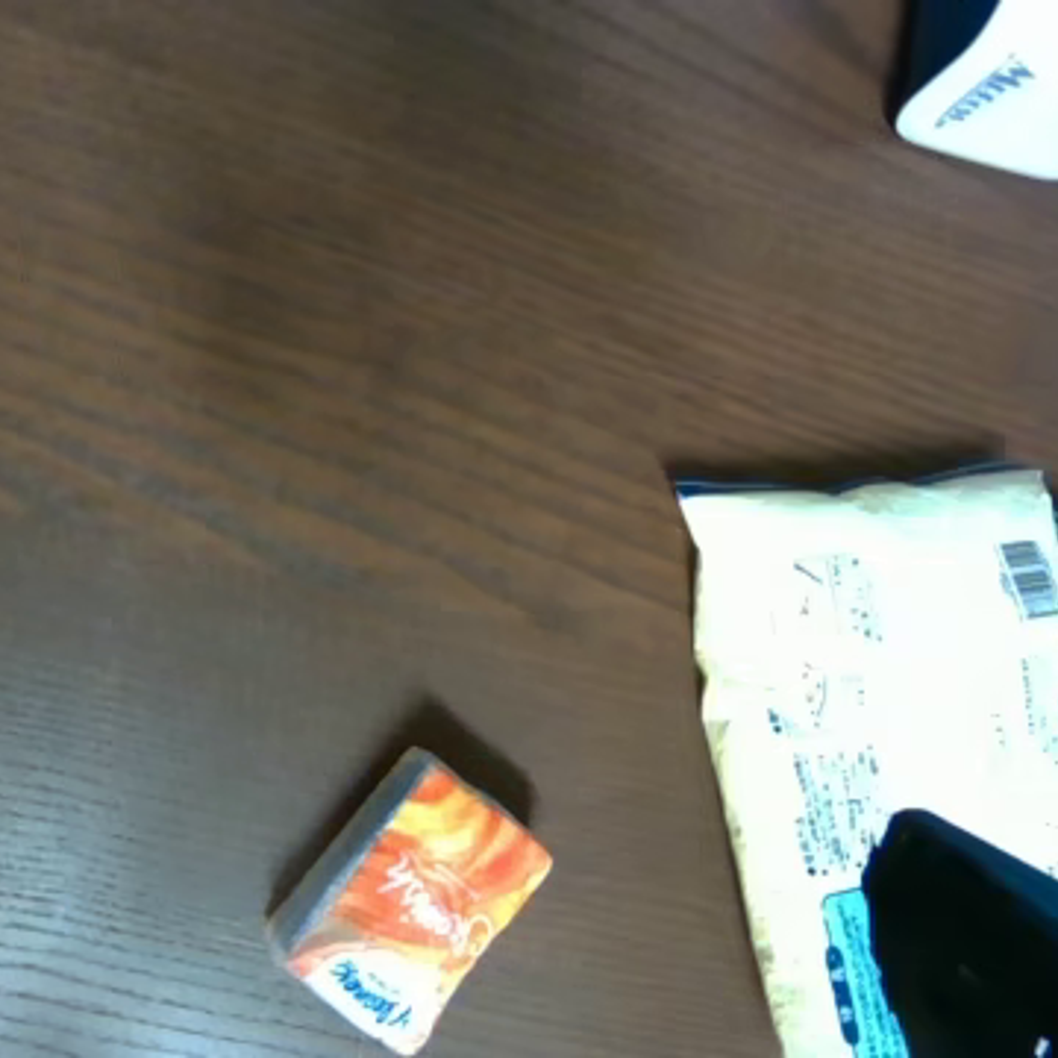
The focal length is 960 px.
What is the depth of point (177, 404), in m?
0.293
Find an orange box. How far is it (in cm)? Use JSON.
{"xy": [430, 871], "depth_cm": 27.6}
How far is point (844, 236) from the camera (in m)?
0.337
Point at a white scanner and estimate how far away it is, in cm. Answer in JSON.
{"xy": [1056, 83], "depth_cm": 30.0}
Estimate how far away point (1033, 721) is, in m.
0.291
